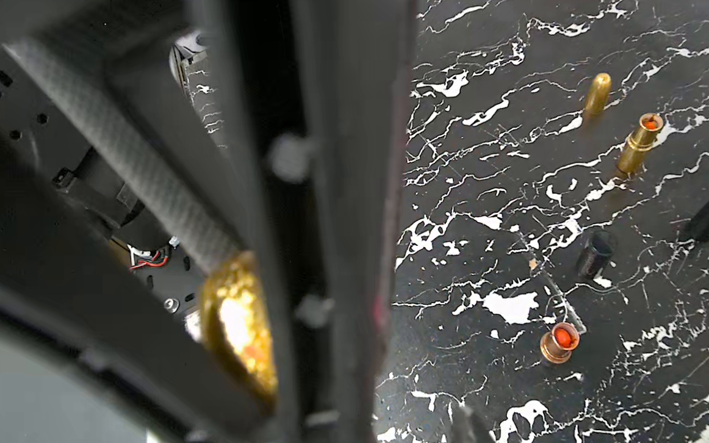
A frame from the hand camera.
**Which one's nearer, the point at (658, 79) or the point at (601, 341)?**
point at (601, 341)

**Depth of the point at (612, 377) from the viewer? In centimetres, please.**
29.6

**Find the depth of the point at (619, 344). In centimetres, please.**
30.2

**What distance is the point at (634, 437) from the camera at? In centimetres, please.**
27.9

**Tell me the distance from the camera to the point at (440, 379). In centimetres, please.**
32.6

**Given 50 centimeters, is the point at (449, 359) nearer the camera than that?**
yes

